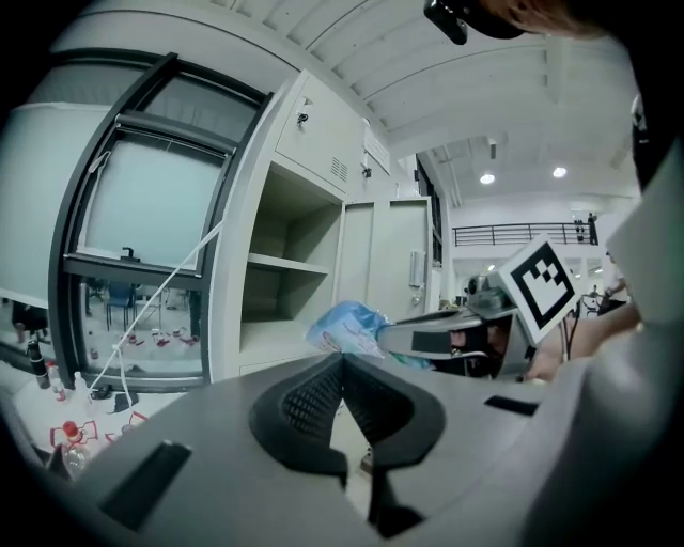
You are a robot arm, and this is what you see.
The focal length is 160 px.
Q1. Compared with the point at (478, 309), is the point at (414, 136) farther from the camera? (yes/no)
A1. Yes.

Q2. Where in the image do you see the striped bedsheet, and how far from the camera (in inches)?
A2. Not found.

